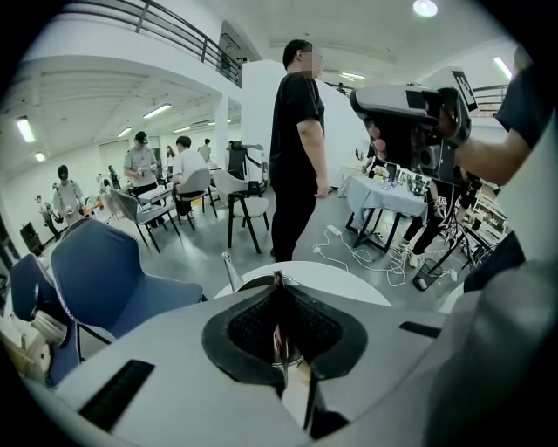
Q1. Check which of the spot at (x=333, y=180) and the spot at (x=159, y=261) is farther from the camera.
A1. the spot at (x=333, y=180)

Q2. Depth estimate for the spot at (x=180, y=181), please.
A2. 4.8 ft

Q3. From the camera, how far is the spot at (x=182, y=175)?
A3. 4.7 ft

